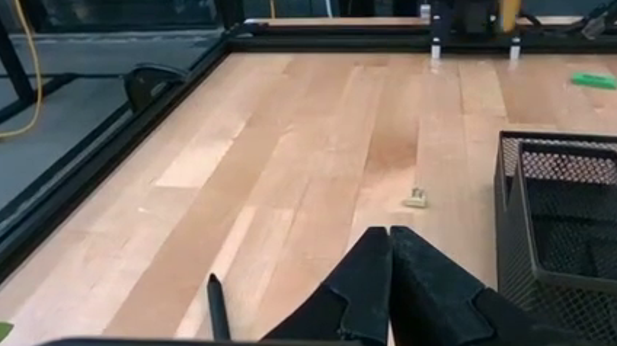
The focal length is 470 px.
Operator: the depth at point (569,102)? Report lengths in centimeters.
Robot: I'd say 51 centimeters.
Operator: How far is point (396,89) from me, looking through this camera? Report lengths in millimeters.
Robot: The camera is 583 millimeters from point (396,89).
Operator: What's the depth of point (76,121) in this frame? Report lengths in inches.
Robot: Point (76,121) sits about 107 inches away.
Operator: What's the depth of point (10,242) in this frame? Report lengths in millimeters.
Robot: Roughly 370 millimeters.
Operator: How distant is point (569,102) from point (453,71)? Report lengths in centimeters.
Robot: Looks like 15 centimeters.
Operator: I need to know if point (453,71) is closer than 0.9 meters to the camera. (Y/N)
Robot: Y
